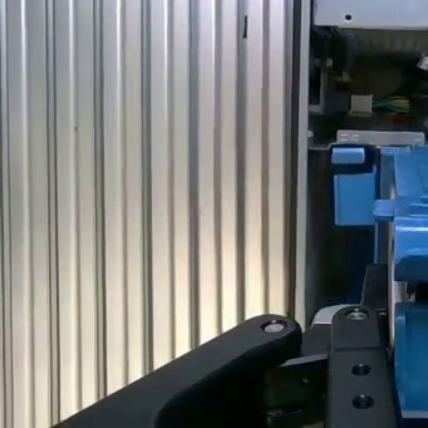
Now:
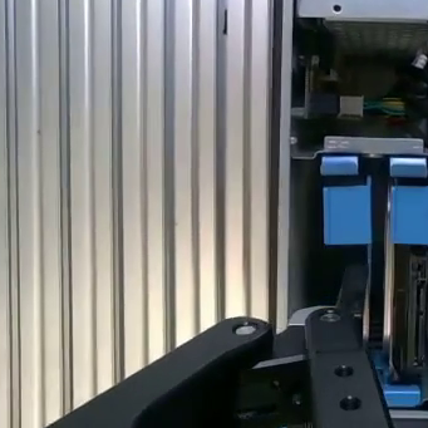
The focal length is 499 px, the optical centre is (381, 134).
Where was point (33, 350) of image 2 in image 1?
[70, 328]
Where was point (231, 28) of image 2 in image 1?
[251, 32]
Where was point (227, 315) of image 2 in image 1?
[247, 298]
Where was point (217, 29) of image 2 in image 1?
[238, 33]
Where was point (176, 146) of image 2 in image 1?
[200, 141]
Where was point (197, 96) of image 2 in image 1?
[220, 95]
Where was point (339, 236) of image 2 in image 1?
[348, 217]
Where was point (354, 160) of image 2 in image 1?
[361, 150]
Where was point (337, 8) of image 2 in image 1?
[348, 17]
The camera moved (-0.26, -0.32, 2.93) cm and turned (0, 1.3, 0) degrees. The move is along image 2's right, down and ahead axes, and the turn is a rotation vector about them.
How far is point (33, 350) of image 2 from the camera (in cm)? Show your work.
In image 1: (70, 328)
Lens distortion: too large to triangulate
Estimated depth ≈ 37.3 cm
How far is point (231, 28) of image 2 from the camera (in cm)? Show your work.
In image 1: (251, 32)
Lens distortion: small
With the camera's turn undone = (251, 32) rotated by (0, -1.3, 0) degrees = (239, 31)
Shift in x = 239 − 231 = 8 px, too small to triangulate
Estimated depth ≈ 37.3 cm
